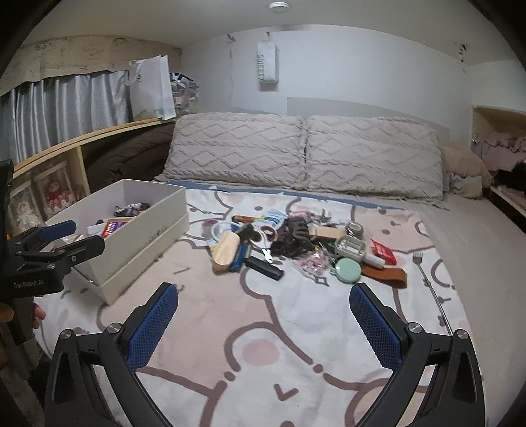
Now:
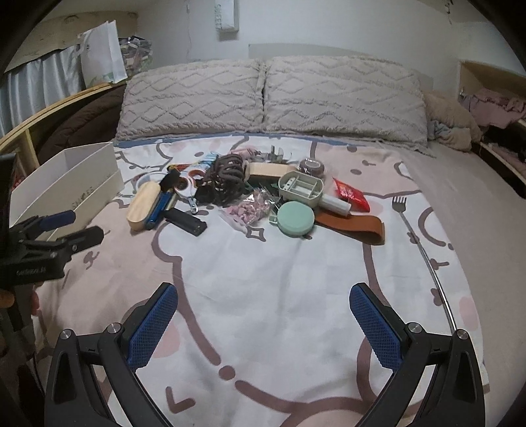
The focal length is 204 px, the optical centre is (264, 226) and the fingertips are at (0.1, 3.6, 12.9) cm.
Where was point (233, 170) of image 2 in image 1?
[303, 232]
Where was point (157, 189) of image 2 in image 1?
[237, 239]
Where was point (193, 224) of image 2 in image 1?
[272, 271]
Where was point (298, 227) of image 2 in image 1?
[351, 277]
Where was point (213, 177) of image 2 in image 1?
[287, 236]
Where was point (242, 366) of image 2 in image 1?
[326, 364]
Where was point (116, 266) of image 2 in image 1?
[208, 300]
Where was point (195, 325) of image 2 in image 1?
[290, 342]
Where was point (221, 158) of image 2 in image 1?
[290, 220]
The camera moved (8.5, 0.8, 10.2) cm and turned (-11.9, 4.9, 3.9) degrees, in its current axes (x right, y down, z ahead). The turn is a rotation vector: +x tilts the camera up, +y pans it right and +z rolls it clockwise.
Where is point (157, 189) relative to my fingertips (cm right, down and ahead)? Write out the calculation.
Same point in image 1: (237, 239)
Lens distortion: too large to triangulate
Estimated depth ≈ 29.5 cm
Right of the camera ≈ -17.4 cm
Down from the camera ≈ -6.1 cm
From the fingertips = (right, down, depth) - fingertips = (-17.4, -6.1, 29.5) - (0.1, 3.6, 12.9) = (-17.5, -9.7, 16.6) cm
Between the fingers? no
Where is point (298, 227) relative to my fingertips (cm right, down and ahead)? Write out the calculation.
Same point in image 1: (351, 277)
Lens distortion: too large to triangulate
Estimated depth ≈ 25.0 cm
Right of the camera = (x - centre x) * depth / focal length = (298 - 264) * 25.0 / 204 = 4.2 cm
Down from the camera = (y - centre y) * depth / focal length = (227 - 226) * 25.0 / 204 = 0.1 cm
From the fingertips = (right, down, depth) - fingertips = (4.2, 0.1, 25.0) - (0.1, 3.6, 12.9) = (4.1, -3.5, 12.1) cm
Between the fingers? no
